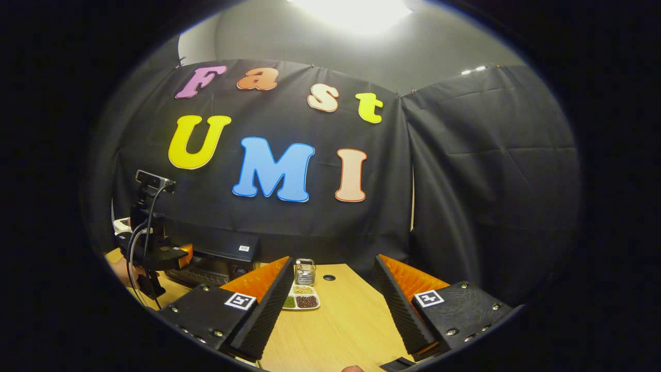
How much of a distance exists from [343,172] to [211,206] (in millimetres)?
661

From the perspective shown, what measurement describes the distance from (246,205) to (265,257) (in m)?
0.278

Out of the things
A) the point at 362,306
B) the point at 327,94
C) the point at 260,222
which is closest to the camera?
the point at 362,306

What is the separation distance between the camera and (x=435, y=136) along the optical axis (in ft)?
2.759

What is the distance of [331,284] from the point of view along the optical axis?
548mm

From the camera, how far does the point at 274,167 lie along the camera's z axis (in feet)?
2.262

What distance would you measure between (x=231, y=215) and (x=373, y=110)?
1068mm

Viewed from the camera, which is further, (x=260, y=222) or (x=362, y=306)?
(x=260, y=222)

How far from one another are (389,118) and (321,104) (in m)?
0.488

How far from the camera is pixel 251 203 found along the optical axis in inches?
25.76

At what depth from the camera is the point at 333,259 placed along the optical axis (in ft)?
2.488

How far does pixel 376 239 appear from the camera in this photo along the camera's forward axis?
2.765 feet

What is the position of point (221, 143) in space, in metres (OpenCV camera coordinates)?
(-0.511, -0.238, 0.609)

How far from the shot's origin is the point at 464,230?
648 mm

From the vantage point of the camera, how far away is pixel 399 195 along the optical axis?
902 millimetres

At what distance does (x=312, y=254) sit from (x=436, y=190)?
0.768 meters

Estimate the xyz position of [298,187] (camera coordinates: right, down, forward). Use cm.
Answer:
(-15.0, -1.1, 72.0)

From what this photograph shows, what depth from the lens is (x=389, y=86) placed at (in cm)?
110.7

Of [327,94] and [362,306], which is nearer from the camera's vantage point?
[362,306]

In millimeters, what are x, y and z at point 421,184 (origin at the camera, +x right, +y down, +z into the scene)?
(532, -32, 884)

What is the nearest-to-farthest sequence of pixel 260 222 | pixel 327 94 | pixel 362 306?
pixel 362 306
pixel 260 222
pixel 327 94

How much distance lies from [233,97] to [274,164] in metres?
0.514

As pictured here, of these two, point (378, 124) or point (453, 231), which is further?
point (378, 124)
